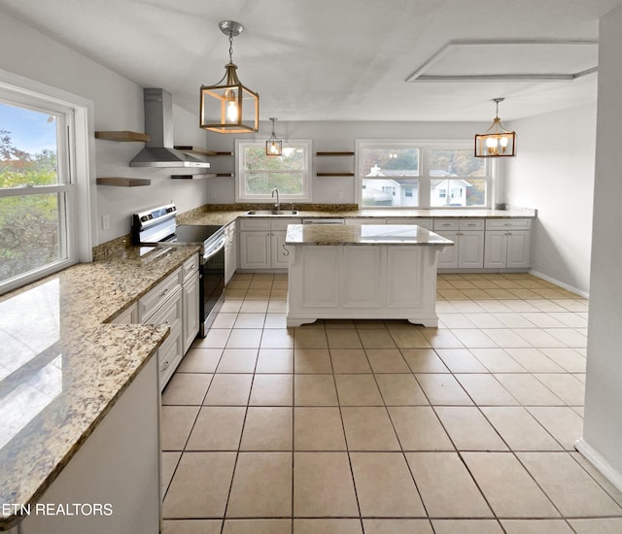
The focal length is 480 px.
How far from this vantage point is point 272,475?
220 cm

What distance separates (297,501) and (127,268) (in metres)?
1.85

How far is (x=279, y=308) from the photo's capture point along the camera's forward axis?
501cm

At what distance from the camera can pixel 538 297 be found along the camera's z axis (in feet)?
18.0

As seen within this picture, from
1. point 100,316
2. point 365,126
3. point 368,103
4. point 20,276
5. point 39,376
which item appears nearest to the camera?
point 39,376

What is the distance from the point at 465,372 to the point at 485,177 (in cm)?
497

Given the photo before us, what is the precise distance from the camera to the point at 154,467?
172cm

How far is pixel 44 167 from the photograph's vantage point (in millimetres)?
2879

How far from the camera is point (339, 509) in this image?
1986 mm

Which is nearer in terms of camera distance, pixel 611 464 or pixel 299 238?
pixel 611 464

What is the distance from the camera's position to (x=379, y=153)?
7.42m

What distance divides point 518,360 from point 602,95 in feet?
6.71

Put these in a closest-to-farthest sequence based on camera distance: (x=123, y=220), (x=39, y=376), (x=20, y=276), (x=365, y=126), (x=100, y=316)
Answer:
(x=39, y=376)
(x=100, y=316)
(x=20, y=276)
(x=123, y=220)
(x=365, y=126)

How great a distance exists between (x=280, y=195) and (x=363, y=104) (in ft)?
7.68

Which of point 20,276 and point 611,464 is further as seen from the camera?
point 20,276

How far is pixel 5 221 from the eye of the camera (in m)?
2.48

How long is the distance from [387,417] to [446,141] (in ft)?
18.4

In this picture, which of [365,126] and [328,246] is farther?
[365,126]

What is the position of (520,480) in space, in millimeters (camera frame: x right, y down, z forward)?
(953, 970, 2180)

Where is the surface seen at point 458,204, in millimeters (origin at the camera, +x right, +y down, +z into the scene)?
(2329, -992, 7582)

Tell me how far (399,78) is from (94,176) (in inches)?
98.9

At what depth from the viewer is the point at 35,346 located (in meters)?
1.72

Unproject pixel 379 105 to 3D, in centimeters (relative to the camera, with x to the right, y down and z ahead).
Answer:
(79, -185, 549)
